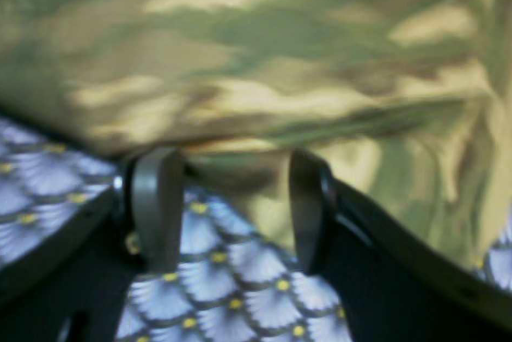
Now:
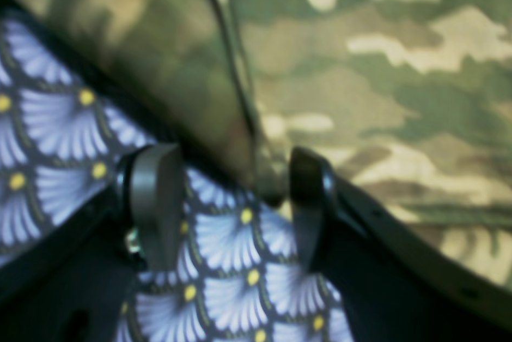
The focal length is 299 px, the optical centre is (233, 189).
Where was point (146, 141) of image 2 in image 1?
[31, 138]
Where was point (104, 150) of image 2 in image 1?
[2, 153]
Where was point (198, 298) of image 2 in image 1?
hidden
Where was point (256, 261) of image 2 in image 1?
hidden
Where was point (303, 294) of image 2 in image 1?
[196, 236]
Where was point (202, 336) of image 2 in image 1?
hidden
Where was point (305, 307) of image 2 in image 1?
[201, 248]
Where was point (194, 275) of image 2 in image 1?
hidden
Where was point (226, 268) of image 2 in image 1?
hidden
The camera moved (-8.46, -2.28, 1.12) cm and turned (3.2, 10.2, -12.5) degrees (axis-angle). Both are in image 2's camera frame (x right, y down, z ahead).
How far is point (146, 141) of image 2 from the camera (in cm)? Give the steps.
Match in image 1: (31, 138)
Lens distortion: small
Without the rotation = (31, 138) rotated by (-3.2, -10.2, 12.5) degrees = (-37, 94)
Disparity in x = -37 − 146 = -183 px
Pixels from centre = -37 − 233 = -270 px
Depth = (focal length × move right − pixels from centre × move ahead) / disparity = (299 × (-8.46) − (-270) × 1.12) / (-183) = (-2529.54 − (-302.4)) / (-183) = -2227.14 / (-183) = 12.2 cm
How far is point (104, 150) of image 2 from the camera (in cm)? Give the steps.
Match in image 1: (2, 153)
Lens distortion: small
Without the rotation = (2, 153) rotated by (-3.2, -10.2, 12.5) degrees = (-79, 102)
Disparity in x = -79 − 104 = -183 px
Pixels from centre = -79 − 233 = -312 px
Depth = (focal length × move right − pixels from centre × move ahead) / disparity = (299 × (-8.46) − (-312) × 1.12) / (-183) = (-2529.54 − (-349.44)) / (-183) = -2180.1 / (-183) = 11.9 cm
